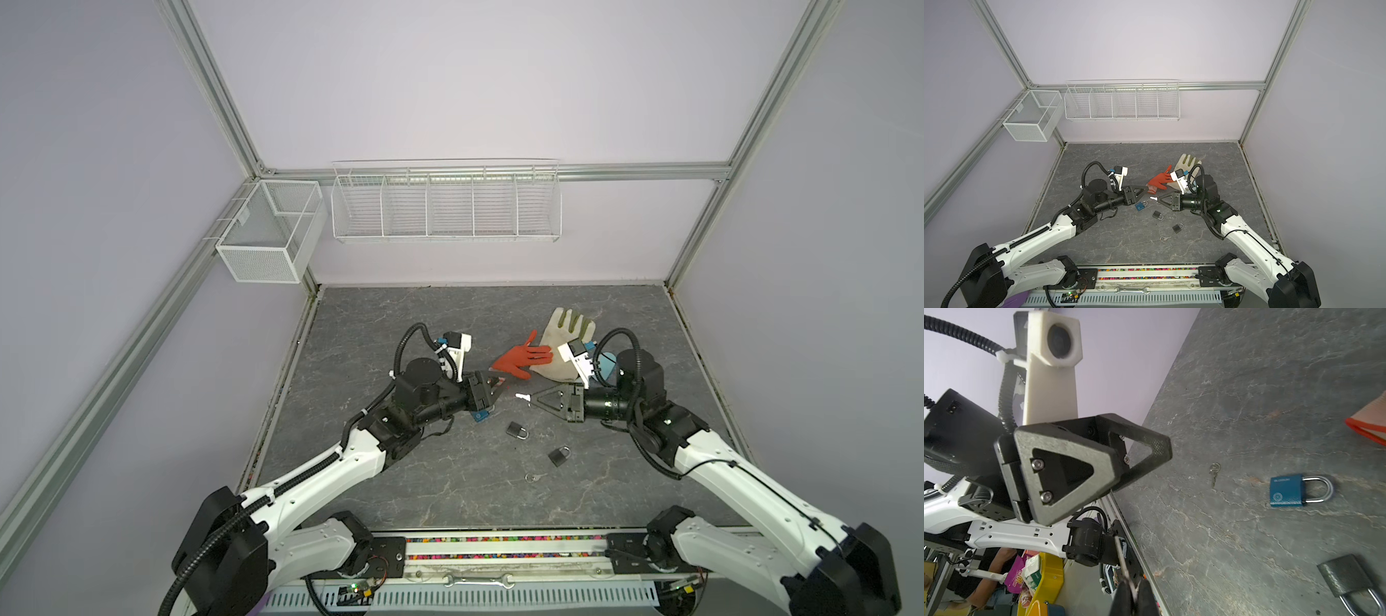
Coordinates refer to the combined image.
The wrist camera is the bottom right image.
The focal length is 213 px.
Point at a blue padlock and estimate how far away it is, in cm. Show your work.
Position in the image: (1287, 490)
Endpoints: (1301, 474), (1302, 506)
Size in the image = √((1302 - 1301)² + (506 - 474)²) = 32 px
Actual size ≈ 3.6 cm
Depth = focal length · actual size / size in the image = 213 · 3.6 / 32 = 24.0 cm
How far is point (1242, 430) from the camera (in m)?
0.365
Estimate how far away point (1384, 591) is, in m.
0.186
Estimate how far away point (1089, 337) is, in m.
0.622
